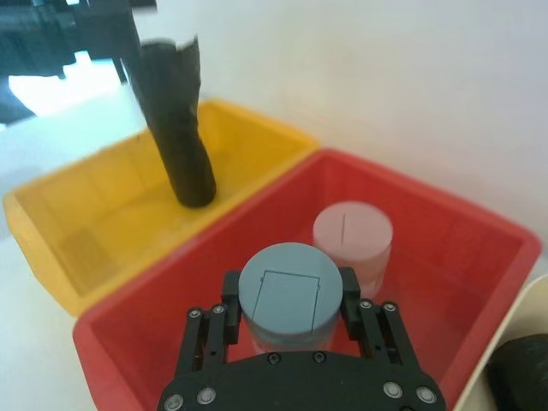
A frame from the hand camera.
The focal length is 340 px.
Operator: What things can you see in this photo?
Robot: A red bin, a yellow bin, a grey-topped container, a pink-topped container, black gripper parts and a white wall
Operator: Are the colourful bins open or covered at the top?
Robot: Open at the top
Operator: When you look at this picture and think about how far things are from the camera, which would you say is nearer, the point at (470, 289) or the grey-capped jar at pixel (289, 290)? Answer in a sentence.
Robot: The nearer one is the grey-capped jar at pixel (289, 290).
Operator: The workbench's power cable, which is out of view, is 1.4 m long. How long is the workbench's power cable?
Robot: 1.4 m
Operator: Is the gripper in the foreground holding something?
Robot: Yes, the gripper has something between its fingers.
